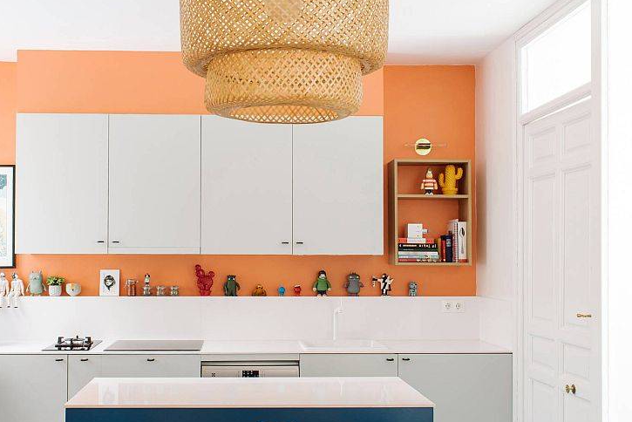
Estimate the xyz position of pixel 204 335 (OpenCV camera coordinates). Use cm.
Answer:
(-73, 81, 478)

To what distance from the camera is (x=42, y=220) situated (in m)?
4.40

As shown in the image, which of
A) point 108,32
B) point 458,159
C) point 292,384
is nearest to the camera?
point 292,384

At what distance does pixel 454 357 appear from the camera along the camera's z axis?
14.5ft

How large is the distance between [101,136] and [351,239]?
1675mm

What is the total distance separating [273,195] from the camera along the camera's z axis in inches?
180

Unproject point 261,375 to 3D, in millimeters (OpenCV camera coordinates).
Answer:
(-321, 955, 4275)

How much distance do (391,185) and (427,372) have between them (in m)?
1.27

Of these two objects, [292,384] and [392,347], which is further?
[392,347]

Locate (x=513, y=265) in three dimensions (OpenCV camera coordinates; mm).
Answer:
(1157, 322, 4459)

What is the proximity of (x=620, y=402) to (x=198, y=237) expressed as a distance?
2456 millimetres

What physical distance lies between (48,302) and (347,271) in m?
1.98

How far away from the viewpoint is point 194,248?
4514mm

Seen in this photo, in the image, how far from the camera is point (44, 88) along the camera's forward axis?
464 centimetres

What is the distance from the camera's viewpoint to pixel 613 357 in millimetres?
3435

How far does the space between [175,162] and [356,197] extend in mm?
1141

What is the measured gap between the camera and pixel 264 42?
1.58 metres

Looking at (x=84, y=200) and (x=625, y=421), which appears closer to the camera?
(x=625, y=421)

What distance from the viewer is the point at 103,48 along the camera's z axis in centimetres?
465

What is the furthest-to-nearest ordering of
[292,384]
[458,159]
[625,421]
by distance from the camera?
[458,159] > [625,421] > [292,384]

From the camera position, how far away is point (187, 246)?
451 cm

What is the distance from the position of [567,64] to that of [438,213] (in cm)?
147
